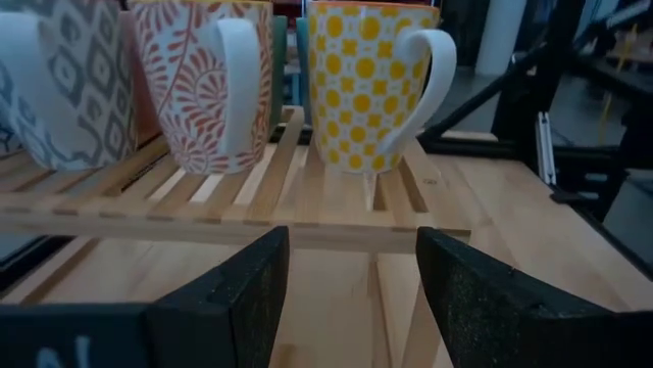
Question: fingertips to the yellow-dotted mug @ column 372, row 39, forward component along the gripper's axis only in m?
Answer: That'd be 0.101 meters.

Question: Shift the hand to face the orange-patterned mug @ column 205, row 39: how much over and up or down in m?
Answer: Just 0.077 meters to the left and 0.069 meters up.

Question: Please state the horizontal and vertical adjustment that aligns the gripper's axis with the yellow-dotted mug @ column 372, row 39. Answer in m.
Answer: In the end effector's frame, pointing the fingers straight at the yellow-dotted mug @ column 372, row 39 calls for a shift of 0.014 meters to the right and 0.070 meters up.

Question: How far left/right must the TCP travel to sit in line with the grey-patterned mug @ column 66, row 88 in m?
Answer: 0.167 meters to the left to line up with the grey-patterned mug @ column 66, row 88.

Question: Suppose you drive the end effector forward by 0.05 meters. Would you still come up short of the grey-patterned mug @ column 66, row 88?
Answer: Yes.

